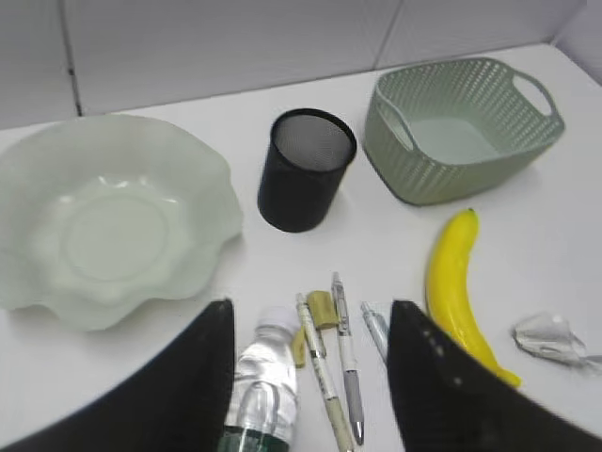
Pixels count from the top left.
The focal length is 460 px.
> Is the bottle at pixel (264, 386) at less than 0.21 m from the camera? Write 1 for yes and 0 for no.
0
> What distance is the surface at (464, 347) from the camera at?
0.399 m.
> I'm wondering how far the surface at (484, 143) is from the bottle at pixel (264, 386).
0.439 m.
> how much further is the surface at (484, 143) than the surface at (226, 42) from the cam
0.092 m.
